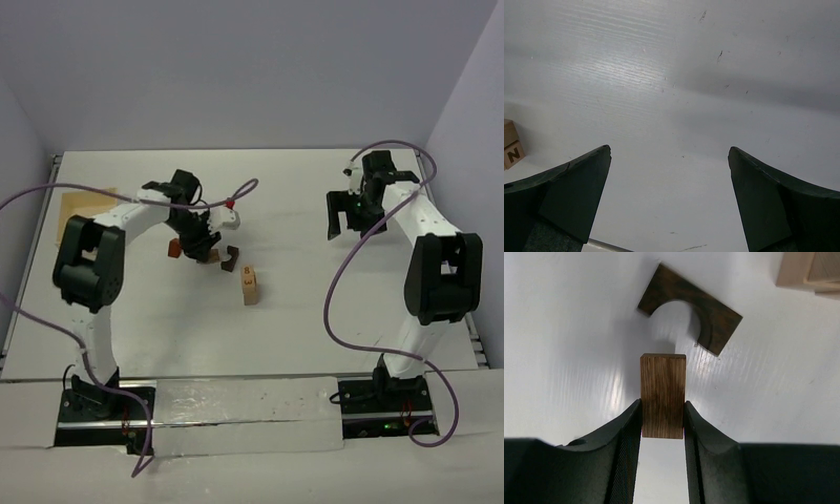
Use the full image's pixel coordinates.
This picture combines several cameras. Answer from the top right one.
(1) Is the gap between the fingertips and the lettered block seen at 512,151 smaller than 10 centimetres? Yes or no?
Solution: No.
